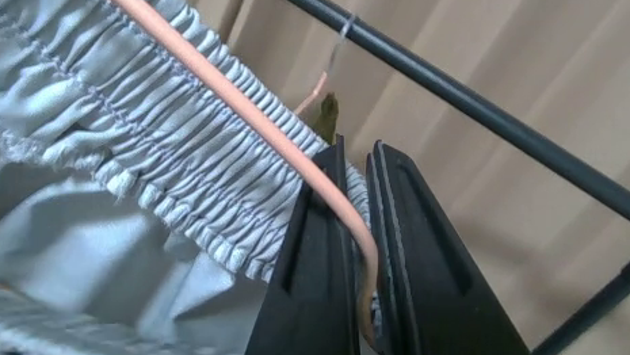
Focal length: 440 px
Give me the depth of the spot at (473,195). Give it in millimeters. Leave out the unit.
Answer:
669
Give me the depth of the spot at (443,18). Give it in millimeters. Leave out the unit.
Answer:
578
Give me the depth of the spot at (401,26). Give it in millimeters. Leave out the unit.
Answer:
591
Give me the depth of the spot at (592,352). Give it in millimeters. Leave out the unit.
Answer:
728
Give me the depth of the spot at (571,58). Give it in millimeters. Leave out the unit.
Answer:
550
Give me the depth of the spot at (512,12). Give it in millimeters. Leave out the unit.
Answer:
551
